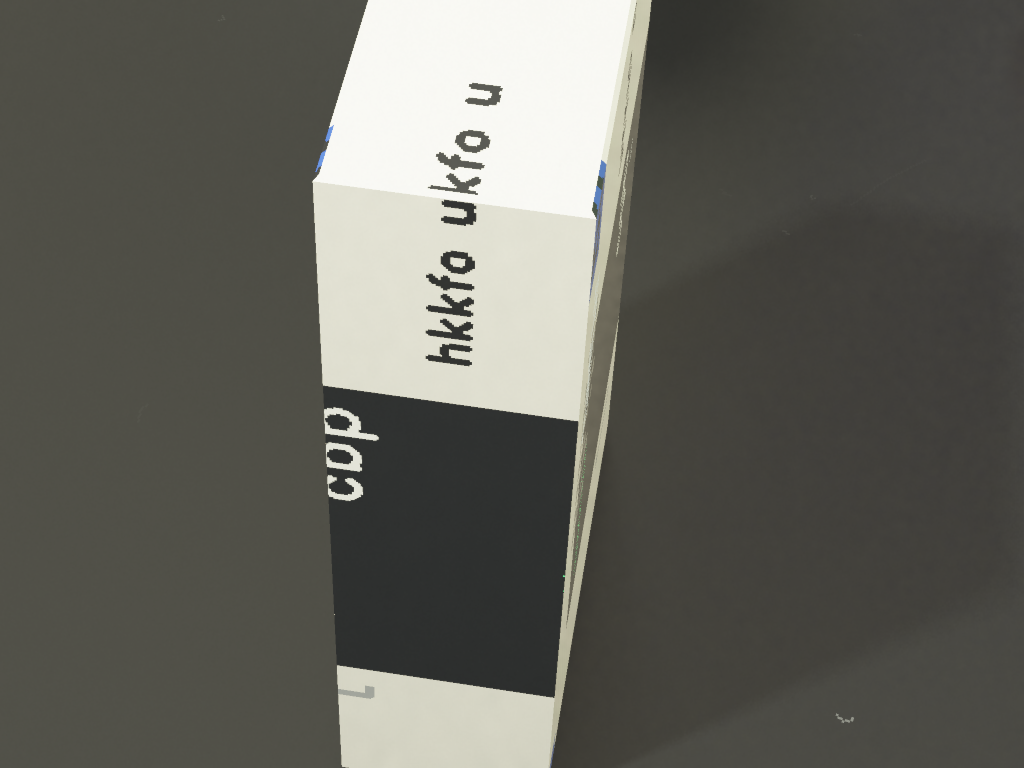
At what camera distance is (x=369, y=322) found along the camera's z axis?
0.33 meters

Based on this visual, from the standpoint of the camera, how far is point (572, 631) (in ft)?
1.47

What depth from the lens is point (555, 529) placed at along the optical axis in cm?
36.4

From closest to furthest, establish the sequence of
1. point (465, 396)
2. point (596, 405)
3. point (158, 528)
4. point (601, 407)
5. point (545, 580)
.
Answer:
point (465, 396)
point (545, 580)
point (596, 405)
point (601, 407)
point (158, 528)

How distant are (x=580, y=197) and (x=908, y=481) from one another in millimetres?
196

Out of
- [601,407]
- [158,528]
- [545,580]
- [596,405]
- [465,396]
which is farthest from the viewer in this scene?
[158,528]

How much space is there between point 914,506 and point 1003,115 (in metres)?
0.13

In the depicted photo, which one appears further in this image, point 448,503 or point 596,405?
point 596,405

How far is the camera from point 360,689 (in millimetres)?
410

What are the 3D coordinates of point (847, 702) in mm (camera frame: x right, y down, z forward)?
(68, 64, 446)

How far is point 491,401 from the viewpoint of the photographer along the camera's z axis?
0.34m

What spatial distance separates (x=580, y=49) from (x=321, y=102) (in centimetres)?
23.5

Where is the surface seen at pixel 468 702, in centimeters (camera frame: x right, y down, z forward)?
(-0.8, 5.9, 40.7)

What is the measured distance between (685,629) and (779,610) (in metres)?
0.02

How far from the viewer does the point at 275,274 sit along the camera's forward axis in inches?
20.40

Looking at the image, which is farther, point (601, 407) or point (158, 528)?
point (158, 528)

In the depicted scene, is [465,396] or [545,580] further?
[545,580]

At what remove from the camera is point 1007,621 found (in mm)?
461

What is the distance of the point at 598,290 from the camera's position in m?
0.35

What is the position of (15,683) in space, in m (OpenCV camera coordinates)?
(-0.099, 0.060, 0.443)

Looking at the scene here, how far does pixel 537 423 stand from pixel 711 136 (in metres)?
0.23

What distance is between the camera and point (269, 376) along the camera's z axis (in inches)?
19.59

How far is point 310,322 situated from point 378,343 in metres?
0.17
